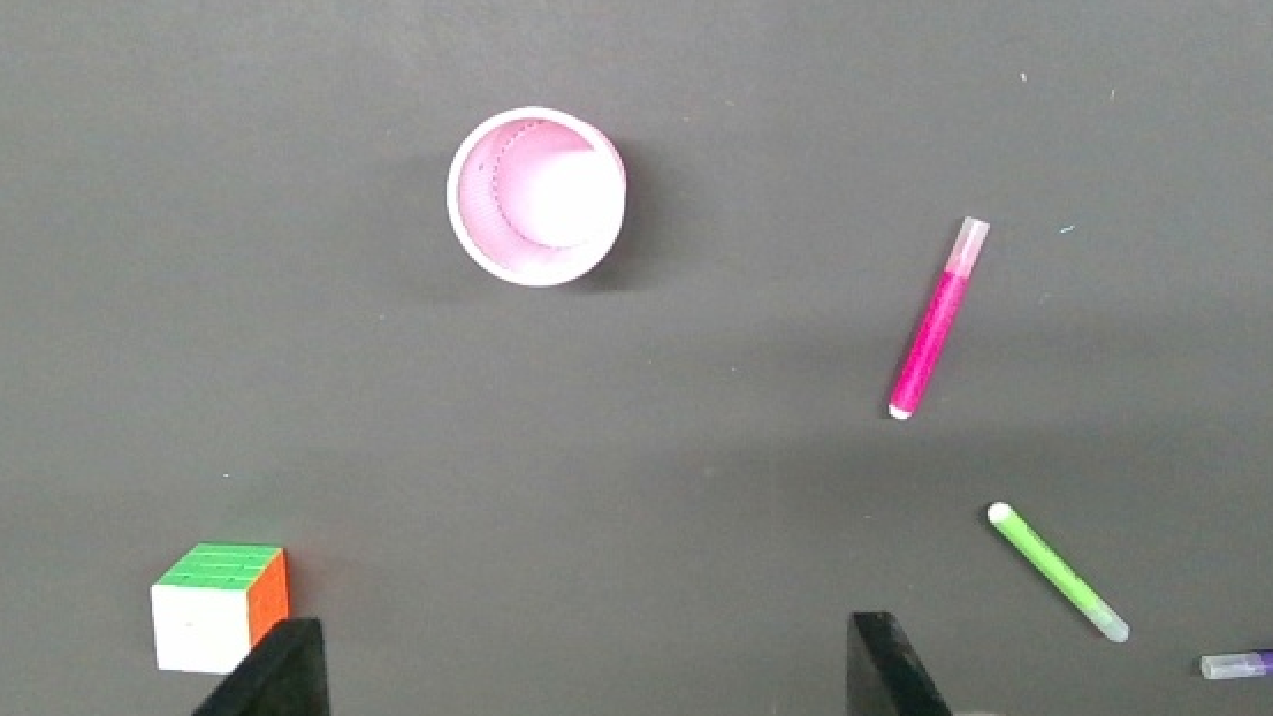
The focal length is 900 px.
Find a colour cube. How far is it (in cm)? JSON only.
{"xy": [219, 606], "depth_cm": 55.7}
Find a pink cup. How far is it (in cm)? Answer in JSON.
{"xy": [537, 199], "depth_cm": 54.1}
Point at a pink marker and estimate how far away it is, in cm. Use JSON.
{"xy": [940, 318], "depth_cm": 55.3}
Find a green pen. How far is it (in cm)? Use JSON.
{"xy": [1055, 572], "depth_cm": 58.7}
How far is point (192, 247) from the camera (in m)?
0.563
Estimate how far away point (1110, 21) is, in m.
0.517
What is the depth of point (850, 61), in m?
0.526
